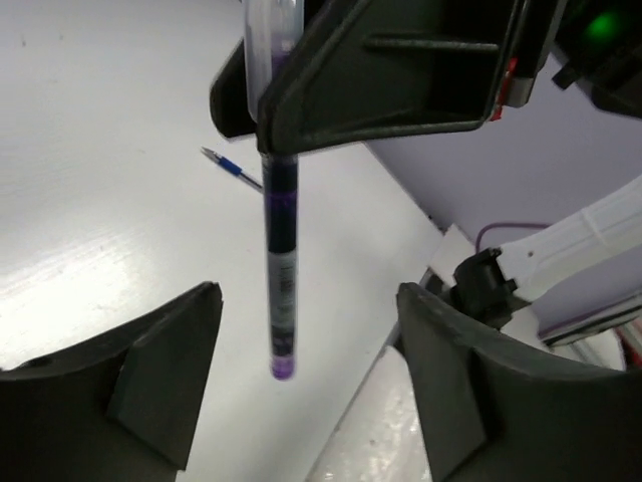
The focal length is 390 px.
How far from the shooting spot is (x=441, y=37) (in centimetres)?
11.1

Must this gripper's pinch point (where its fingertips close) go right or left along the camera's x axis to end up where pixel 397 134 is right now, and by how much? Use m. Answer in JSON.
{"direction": "right", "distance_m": 0.026}

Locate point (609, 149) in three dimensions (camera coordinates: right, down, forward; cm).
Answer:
(45.9, -15.7, 62.5)

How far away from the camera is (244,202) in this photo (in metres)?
0.47

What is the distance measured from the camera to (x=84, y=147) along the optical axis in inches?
14.79

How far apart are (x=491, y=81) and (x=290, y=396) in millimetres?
328

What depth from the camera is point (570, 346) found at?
81.8 centimetres

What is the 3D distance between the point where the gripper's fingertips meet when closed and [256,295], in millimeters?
270

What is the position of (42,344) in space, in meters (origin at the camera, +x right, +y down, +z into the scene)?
(-0.198, 0.069, 0.274)

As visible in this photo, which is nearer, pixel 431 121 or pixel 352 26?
pixel 352 26

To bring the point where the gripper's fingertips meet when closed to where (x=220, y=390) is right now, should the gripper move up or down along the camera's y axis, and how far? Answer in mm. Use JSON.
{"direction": "down", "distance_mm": 106}

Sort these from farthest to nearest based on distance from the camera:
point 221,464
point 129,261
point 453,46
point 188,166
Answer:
point 188,166 → point 129,261 → point 221,464 → point 453,46

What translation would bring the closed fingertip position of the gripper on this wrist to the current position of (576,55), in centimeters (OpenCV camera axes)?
(13.4, -11.3, 4.7)

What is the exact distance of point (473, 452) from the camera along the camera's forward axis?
7.8 centimetres

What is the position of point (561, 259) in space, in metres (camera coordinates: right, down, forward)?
(0.261, 0.014, 0.429)

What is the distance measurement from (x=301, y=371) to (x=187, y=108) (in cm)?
34.9

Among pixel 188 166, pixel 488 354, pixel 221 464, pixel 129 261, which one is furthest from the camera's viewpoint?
pixel 188 166

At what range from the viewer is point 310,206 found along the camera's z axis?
0.55 metres

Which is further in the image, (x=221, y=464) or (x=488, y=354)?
(x=221, y=464)

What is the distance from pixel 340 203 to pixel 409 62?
1.602 ft

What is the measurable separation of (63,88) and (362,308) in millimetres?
409

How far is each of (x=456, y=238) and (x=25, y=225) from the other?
680 millimetres

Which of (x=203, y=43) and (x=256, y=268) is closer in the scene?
(x=256, y=268)

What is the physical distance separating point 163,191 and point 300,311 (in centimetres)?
19.3

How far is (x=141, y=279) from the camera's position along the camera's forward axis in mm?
342

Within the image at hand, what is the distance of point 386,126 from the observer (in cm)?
10.7

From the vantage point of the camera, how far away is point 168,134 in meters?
0.45
